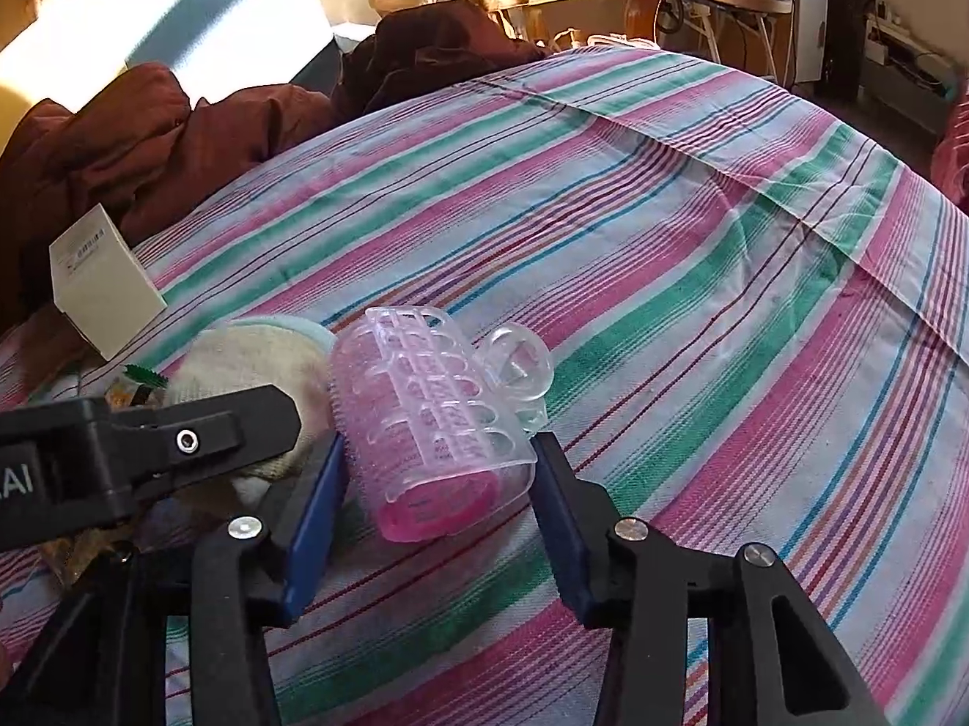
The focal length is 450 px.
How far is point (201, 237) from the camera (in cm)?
25.1
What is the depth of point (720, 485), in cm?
10.1
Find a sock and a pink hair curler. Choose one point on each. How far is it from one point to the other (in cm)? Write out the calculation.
Sock: at (248, 365), depth ≈ 12.9 cm
Pink hair curler: at (432, 431), depth ≈ 9.7 cm
Gap in the image plane ≈ 5.7 cm
Depth gap = 12.9 - 9.7 = 3.2 cm
Straight-line distance = √(gap in the image plane² + depth gap²) = √(5.7² + 3.2²) = 6.5 cm
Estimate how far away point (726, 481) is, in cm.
10.0
